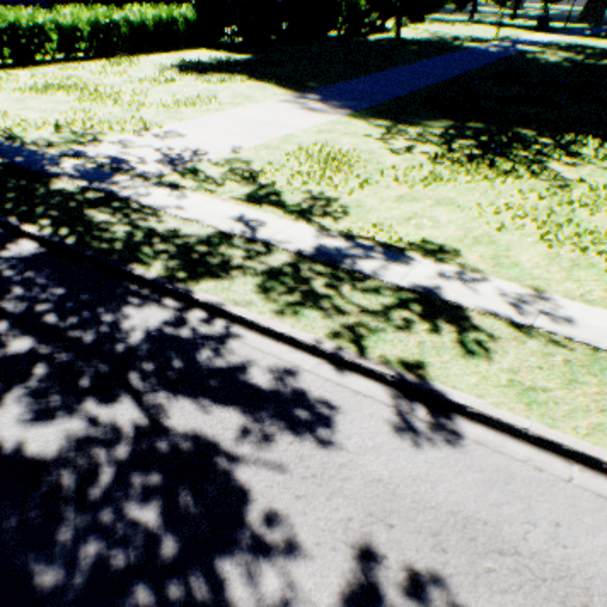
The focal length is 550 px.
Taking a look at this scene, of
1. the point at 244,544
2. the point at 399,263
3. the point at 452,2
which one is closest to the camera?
the point at 244,544

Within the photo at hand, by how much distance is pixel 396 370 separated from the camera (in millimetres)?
6118

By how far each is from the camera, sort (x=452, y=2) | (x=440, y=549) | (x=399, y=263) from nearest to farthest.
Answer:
(x=440, y=549), (x=399, y=263), (x=452, y=2)

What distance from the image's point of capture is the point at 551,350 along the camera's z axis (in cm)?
690

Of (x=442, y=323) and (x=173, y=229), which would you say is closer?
(x=442, y=323)

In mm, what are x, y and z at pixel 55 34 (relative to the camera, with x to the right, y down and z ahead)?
(-11446, -12097, 25581)

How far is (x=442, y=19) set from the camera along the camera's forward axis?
7214 centimetres

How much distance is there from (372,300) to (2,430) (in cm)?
482

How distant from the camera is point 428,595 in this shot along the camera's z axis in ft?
12.5

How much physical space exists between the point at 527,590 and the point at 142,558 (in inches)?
111

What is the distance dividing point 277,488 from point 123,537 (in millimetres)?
1348

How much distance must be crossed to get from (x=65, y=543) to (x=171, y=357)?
2639 millimetres

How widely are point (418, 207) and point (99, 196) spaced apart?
608 cm

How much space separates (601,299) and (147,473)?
6.99m

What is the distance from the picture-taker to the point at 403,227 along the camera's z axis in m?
10.4

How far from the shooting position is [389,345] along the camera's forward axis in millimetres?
6576

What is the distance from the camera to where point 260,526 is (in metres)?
4.10

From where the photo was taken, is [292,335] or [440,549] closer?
[440,549]

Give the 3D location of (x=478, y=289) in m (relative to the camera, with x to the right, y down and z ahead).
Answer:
(2.36, -0.13, 8.20)

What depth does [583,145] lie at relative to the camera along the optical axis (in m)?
17.3

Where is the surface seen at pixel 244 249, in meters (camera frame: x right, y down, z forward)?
(-0.95, -0.78, 8.58)

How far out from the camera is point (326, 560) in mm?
3923

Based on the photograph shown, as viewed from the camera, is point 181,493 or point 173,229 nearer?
point 181,493
